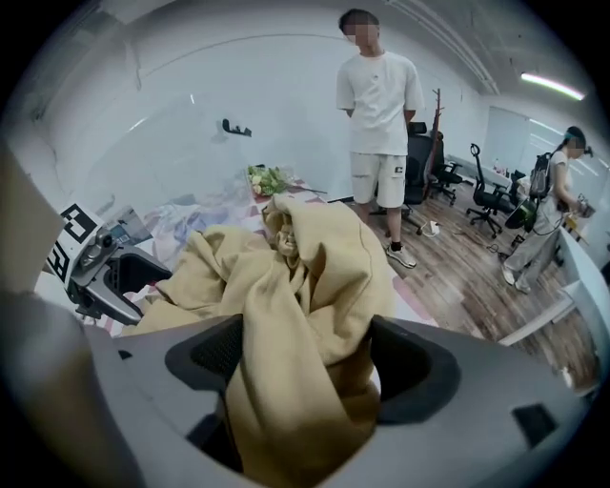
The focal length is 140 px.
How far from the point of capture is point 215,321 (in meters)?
0.064

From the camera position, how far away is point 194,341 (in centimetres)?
4.3

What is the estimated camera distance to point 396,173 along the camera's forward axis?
0.745 metres

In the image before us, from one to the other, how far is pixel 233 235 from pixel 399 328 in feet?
0.500

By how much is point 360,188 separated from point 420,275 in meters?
0.866

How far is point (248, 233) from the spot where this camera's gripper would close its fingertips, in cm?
9.5

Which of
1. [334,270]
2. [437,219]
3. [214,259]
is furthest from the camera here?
[437,219]

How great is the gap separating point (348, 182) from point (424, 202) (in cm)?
126.3

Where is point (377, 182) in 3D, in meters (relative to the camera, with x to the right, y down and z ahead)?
(0.496, -0.446, 0.871)

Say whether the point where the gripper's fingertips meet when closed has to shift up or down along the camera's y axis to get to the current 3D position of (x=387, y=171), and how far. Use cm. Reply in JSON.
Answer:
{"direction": "up", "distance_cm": 52.4}

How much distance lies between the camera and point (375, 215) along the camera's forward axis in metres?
1.623

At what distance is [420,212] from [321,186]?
1.380 meters

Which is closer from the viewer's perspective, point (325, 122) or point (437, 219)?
point (325, 122)

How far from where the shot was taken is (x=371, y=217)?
1603 millimetres

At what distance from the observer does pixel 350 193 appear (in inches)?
73.62

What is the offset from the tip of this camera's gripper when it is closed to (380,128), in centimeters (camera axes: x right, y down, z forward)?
(42.4, -71.4, 49.7)

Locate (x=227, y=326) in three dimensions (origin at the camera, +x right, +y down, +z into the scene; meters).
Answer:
(-0.040, 0.040, 0.063)

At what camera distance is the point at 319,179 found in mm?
1634

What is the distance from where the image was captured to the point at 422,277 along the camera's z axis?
976 mm

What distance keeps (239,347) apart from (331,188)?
74.94 inches

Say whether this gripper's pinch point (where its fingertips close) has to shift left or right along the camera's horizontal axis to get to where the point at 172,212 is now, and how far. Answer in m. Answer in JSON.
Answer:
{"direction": "left", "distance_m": 0.411}

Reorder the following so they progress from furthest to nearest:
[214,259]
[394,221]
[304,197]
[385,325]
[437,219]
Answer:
[437,219] → [394,221] → [304,197] → [214,259] → [385,325]

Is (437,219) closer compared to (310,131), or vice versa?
(310,131)

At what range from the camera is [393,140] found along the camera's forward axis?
62.8cm

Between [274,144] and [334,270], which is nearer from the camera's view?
[334,270]

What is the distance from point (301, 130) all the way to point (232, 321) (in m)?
1.710

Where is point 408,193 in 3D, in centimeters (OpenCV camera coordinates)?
(96.0, -50.1, 112.3)
